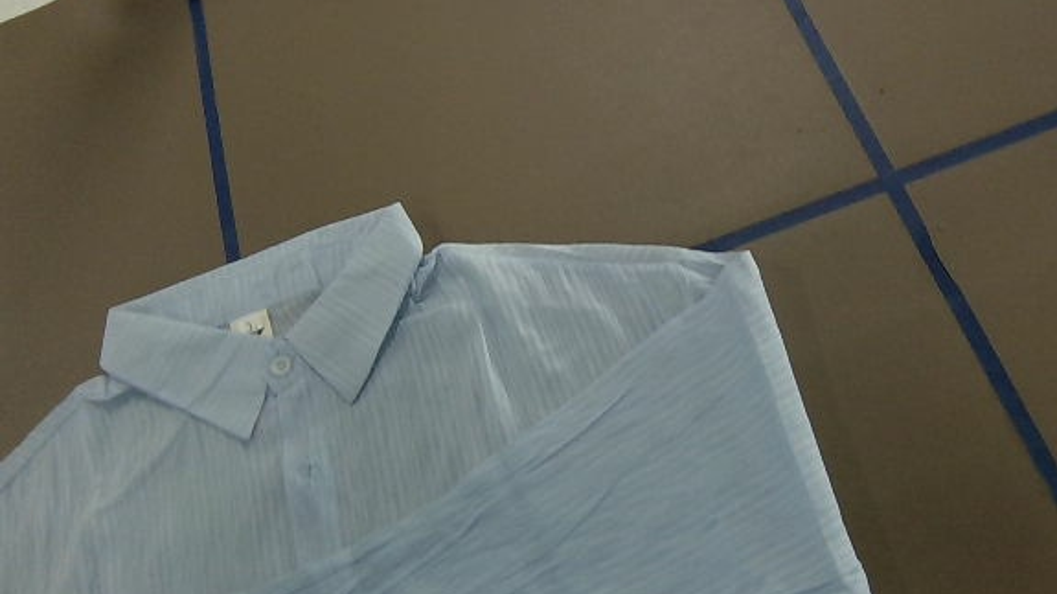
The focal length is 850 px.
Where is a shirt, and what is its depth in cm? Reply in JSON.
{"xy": [557, 427], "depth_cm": 46.6}
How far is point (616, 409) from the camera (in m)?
0.465
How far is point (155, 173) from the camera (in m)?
0.589
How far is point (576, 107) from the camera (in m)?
0.548
